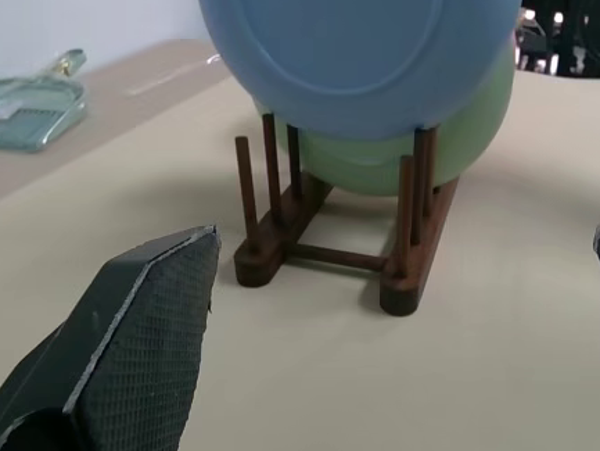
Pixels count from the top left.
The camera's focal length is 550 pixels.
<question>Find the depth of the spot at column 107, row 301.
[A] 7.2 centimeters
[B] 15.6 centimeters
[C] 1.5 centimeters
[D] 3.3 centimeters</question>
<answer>A</answer>
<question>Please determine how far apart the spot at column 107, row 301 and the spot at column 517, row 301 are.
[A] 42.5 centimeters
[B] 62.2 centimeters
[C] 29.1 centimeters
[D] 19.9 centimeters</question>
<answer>C</answer>
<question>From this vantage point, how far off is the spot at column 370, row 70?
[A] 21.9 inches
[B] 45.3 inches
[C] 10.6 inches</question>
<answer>C</answer>
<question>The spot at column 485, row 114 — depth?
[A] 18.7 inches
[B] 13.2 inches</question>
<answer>B</answer>
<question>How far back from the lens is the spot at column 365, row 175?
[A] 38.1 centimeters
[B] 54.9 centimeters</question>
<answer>A</answer>
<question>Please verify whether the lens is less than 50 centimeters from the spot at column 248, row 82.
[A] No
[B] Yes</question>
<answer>B</answer>
